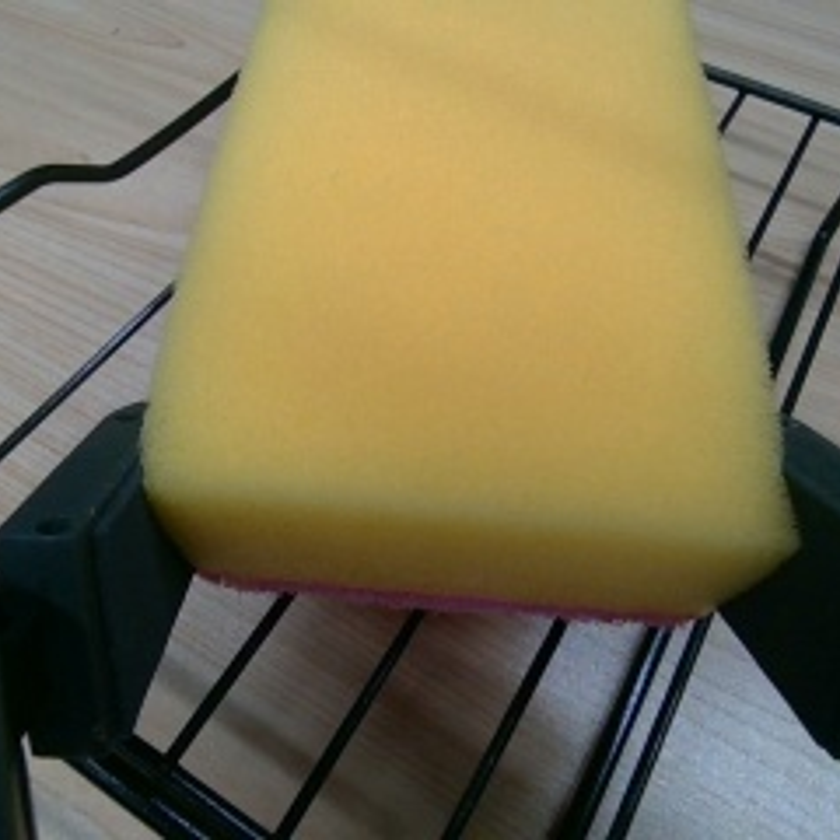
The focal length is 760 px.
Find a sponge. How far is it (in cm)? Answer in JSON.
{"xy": [460, 428], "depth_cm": 7.4}
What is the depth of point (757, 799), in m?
0.126
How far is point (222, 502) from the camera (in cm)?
7.3
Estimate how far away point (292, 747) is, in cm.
13.0
